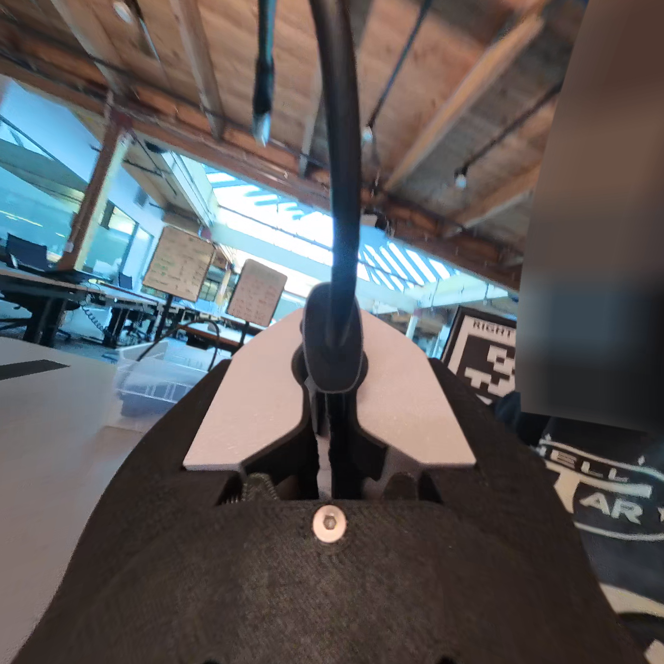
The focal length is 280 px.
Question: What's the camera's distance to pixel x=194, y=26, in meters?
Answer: 2.547 meters

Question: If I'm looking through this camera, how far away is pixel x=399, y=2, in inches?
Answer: 80.6 inches

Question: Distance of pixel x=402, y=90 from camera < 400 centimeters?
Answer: Yes

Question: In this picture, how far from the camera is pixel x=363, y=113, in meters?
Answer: 3.085 meters

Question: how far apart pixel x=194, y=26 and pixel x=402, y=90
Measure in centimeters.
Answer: 200.0 centimeters

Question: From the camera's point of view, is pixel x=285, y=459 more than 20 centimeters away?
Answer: No

